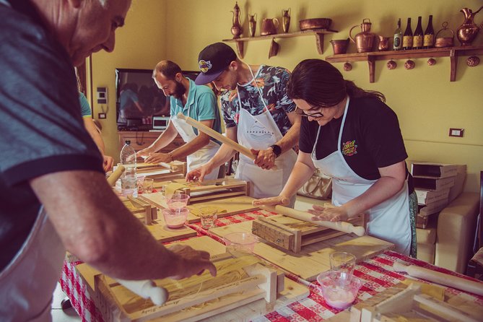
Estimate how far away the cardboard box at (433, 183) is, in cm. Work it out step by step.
Edges: (413, 184), (454, 183)
Real size ~ 38.0 cm
Size in the image = sqrt((454 - 413)**2 + (184 - 183)**2) = 41 px
Focal length ~ 390 px
Depth = focal length * real size / size in the image = 390 * 38.0 / 41 = 361.5 cm
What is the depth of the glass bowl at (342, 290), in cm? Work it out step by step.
Edges: (317, 282), (362, 282)
Real size ~ 15.2 cm
Size in the image = 362 - 317 = 45 px
Depth = focal length * real size / size in the image = 390 * 15.2 / 45 = 131.7 cm
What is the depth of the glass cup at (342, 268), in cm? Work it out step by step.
Edges: (342, 251), (342, 282)
Real size ~ 11.0 cm
Size in the image = 282 - 251 = 31 px
Depth = focal length * real size / size in the image = 390 * 11.0 / 31 = 138.4 cm
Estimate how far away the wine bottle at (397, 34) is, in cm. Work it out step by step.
Edges: (398, 18), (397, 50)
Real size ~ 33.8 cm
Size in the image = sqrt((398 - 397)**2 + (50 - 18)**2) = 32 px
Depth = focal length * real size / size in the image = 390 * 33.8 / 32 = 411.9 cm
